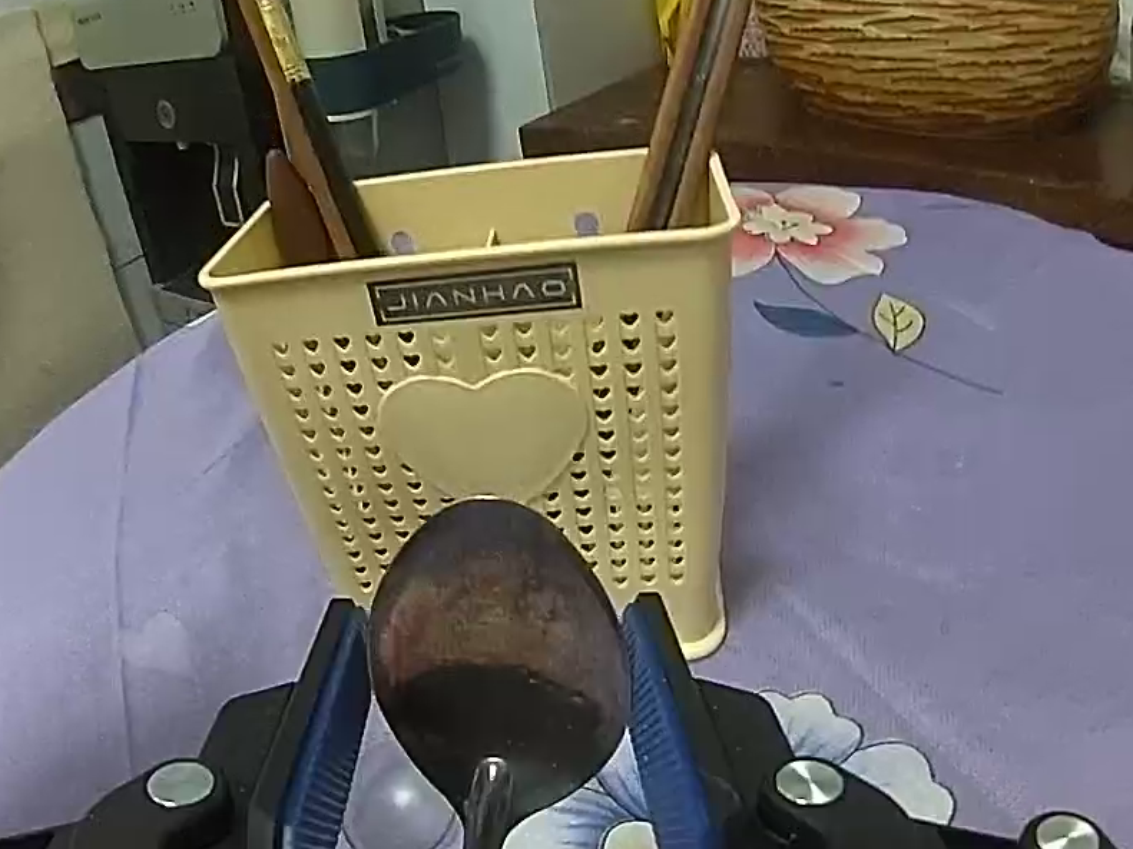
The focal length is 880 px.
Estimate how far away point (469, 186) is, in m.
0.273
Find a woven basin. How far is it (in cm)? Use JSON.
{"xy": [887, 39], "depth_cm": 65.1}
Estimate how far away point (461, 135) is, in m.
1.046
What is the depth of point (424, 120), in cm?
102.2
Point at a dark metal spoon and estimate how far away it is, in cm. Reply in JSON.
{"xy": [497, 633], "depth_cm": 11.2}
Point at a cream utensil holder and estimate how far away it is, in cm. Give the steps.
Pixel: (537, 355)
Endpoints: (250, 389), (727, 405)
Span in pixels = sqrt((727 - 250)^2 + (405 - 389)^2) = 477 px
Real span ≈ 13.2 cm
Depth = focal length * real span / span in pixels = 880 * 13.2 / 477 = 24.4 cm
